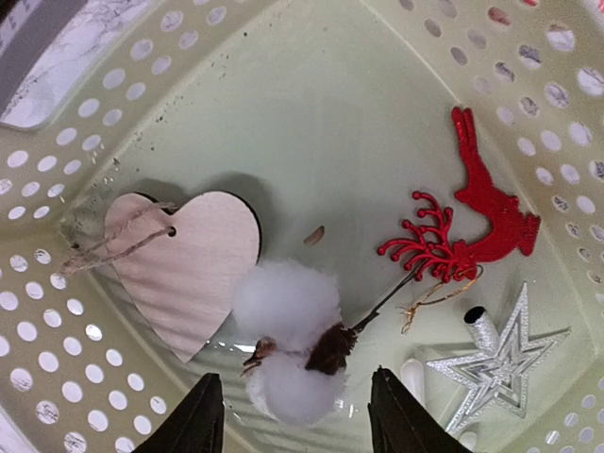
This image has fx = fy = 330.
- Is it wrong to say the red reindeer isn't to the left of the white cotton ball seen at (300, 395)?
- no
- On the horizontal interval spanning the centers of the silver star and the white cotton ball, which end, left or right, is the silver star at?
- right
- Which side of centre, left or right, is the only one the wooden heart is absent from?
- right
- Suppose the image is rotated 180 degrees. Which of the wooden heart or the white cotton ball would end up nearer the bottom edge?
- the wooden heart
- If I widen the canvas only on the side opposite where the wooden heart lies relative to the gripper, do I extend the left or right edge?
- right
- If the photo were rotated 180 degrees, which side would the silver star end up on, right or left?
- left
